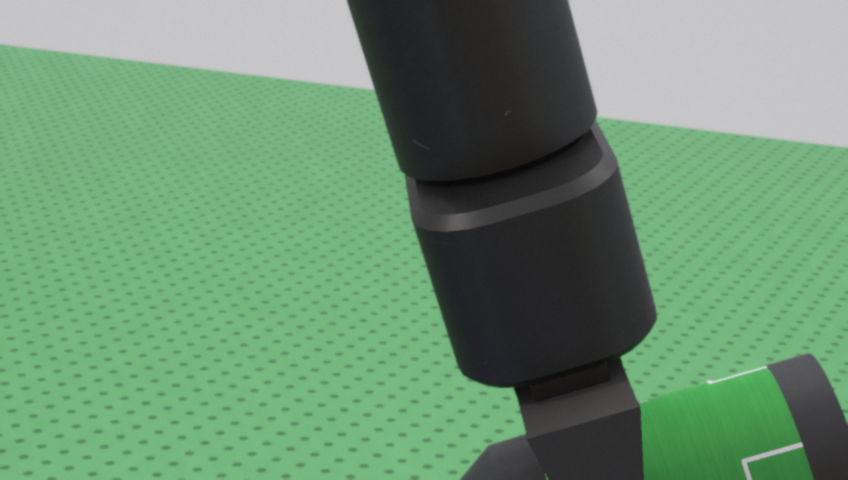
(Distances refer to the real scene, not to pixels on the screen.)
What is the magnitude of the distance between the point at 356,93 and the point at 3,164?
4.179 ft

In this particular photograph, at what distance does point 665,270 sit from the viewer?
3591mm

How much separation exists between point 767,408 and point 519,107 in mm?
132

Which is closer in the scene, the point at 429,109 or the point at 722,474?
the point at 429,109

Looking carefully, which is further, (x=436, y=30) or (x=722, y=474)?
(x=722, y=474)

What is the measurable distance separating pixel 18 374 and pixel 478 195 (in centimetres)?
263.6

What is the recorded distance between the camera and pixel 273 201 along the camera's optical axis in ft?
13.301

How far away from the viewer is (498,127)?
458 millimetres

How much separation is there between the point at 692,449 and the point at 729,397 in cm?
2.3

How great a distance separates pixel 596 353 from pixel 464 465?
86.79 inches

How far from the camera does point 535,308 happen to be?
45.6 centimetres

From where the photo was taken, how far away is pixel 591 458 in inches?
18.24

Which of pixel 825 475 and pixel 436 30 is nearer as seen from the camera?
pixel 436 30

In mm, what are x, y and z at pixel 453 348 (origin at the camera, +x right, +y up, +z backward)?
(8, -31, -478)

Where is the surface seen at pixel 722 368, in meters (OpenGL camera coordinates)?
(0.548, -0.236, -3.054)

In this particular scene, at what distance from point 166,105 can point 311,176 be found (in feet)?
3.033

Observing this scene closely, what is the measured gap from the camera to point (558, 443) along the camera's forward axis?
457 mm

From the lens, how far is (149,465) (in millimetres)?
2625

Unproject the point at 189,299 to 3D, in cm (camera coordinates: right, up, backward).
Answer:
(-47.5, -12.1, -336.9)

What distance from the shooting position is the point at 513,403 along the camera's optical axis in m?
2.884

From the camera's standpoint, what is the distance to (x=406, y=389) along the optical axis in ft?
9.634
